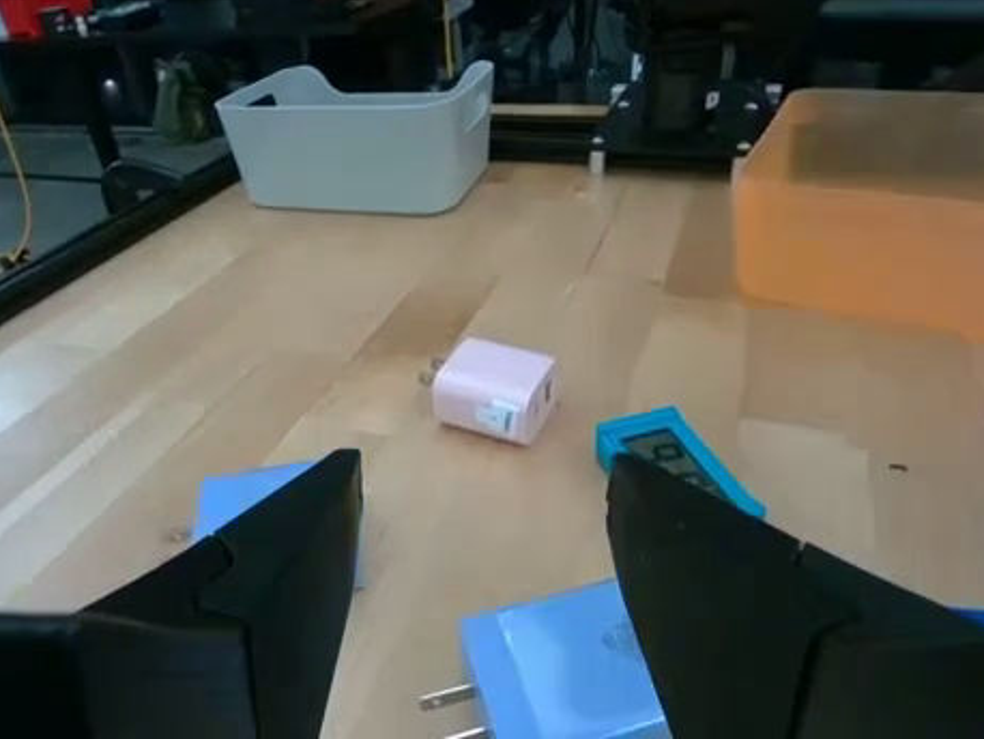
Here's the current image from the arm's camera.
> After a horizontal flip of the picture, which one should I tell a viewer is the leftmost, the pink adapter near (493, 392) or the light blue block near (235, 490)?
the pink adapter
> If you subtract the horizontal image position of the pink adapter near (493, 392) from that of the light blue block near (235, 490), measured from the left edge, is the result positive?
no
